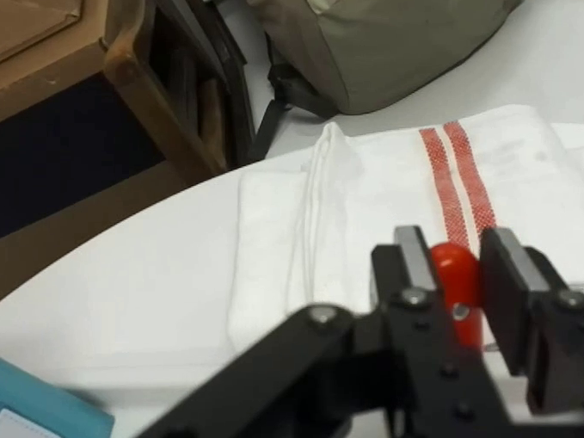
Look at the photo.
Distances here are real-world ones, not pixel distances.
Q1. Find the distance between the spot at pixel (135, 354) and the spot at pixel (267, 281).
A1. Roughly 5.6 inches in a straight line.

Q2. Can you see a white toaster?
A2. no

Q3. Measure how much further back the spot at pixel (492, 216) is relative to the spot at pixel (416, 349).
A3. Just about 7.6 inches.

